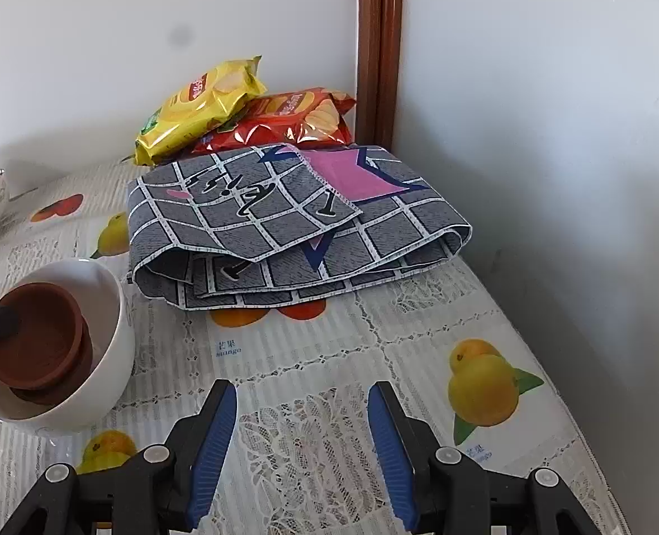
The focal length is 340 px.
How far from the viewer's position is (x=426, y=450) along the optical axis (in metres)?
0.076

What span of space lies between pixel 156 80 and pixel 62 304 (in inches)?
16.10

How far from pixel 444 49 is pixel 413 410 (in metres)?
0.441

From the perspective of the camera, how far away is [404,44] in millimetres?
452

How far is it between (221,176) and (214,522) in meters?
0.273

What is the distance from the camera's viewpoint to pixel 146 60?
389 mm

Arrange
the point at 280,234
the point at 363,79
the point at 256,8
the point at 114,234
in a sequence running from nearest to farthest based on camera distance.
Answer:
the point at 280,234
the point at 114,234
the point at 256,8
the point at 363,79

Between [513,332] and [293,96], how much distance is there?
1.213 ft

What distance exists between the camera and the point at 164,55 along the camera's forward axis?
15.61 inches

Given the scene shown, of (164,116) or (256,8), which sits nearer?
(164,116)

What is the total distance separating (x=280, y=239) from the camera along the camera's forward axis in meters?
0.253

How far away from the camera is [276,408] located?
18.6 centimetres

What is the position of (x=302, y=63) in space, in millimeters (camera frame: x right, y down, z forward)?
(-37, -333, 490)

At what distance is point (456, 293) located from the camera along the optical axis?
0.858 feet

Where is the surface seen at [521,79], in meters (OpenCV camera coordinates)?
(0.211, -0.208, 0.292)

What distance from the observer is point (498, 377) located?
204 mm

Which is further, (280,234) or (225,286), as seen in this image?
(280,234)

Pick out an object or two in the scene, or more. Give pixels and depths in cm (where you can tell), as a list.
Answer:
- folded grey checked cloth (295,223): 26.8 cm
- white bowl (106,351)
